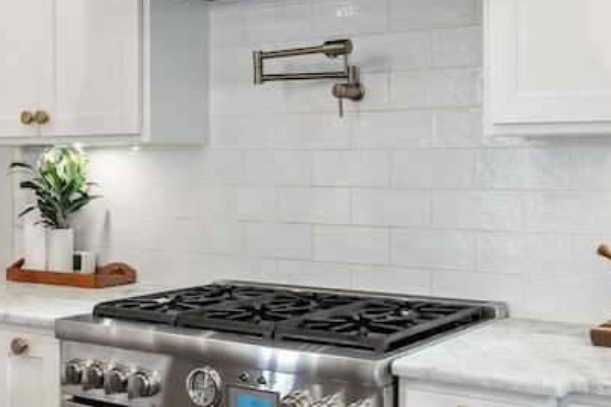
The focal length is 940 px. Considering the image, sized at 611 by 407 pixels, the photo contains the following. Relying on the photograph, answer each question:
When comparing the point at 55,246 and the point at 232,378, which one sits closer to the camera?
the point at 232,378

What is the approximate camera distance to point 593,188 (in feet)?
7.86

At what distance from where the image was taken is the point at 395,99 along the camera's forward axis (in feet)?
8.68

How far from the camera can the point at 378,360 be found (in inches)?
75.1

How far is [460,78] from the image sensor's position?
100 inches

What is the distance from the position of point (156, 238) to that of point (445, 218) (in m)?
1.02

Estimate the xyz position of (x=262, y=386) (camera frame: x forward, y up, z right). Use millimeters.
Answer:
(2033, -393, -92)

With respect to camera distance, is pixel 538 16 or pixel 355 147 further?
pixel 355 147

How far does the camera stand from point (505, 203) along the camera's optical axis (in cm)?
251

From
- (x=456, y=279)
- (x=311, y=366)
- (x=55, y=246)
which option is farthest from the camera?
(x=55, y=246)

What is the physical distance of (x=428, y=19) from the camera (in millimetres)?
2581

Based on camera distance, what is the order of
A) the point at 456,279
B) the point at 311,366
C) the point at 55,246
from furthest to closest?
1. the point at 55,246
2. the point at 456,279
3. the point at 311,366

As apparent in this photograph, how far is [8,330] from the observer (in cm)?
252

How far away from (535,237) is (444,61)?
52 centimetres

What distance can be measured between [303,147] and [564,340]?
3.22 feet

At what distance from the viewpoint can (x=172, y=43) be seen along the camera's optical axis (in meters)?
2.80

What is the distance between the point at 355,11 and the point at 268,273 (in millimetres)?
827

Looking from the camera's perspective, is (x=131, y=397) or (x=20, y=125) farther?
(x=20, y=125)

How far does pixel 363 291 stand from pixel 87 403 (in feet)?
2.77

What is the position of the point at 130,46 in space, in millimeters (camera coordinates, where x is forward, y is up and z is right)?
(2705, 457, -510)

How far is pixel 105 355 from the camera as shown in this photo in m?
2.31

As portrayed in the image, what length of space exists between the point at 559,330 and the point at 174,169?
1.34 metres

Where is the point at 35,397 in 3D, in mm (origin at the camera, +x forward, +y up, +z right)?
(2480, -517, -720)
